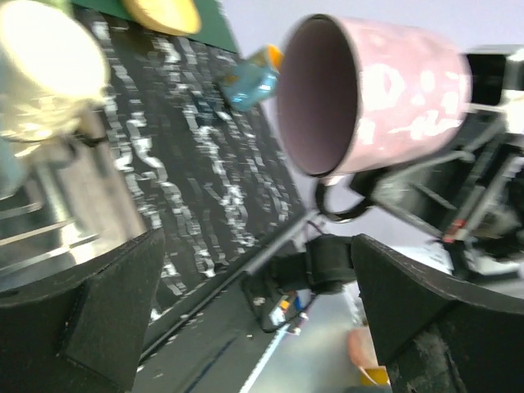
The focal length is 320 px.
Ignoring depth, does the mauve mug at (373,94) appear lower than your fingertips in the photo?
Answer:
no
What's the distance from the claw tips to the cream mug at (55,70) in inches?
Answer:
8.7 inches
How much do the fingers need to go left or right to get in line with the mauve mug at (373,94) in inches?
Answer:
2.1 inches right
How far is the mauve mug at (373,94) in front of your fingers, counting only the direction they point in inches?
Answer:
2.1 inches
